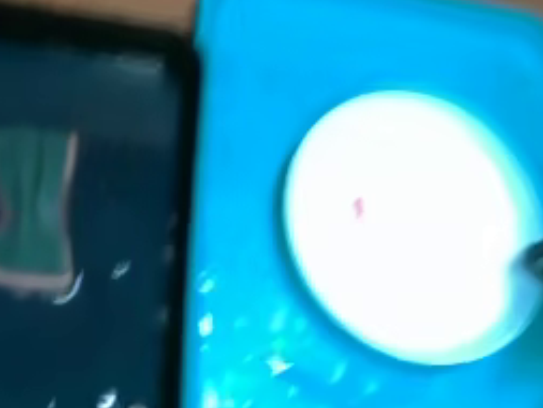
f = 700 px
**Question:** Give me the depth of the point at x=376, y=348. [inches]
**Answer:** 17.2 inches

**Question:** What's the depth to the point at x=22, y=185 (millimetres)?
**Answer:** 397 millimetres

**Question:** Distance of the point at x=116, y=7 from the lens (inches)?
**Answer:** 18.8 inches

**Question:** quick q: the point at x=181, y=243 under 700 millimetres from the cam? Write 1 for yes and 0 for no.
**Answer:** 1

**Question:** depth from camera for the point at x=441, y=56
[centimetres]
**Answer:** 53.7 centimetres

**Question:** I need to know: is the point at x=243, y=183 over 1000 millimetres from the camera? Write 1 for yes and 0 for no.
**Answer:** 0

